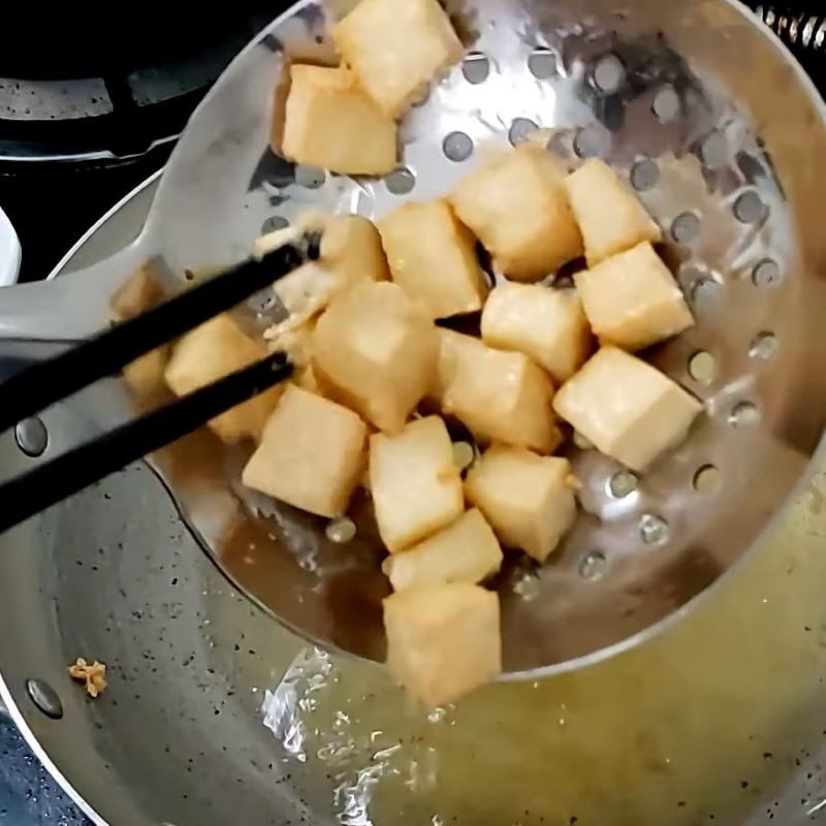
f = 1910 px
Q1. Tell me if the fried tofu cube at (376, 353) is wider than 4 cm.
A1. No.

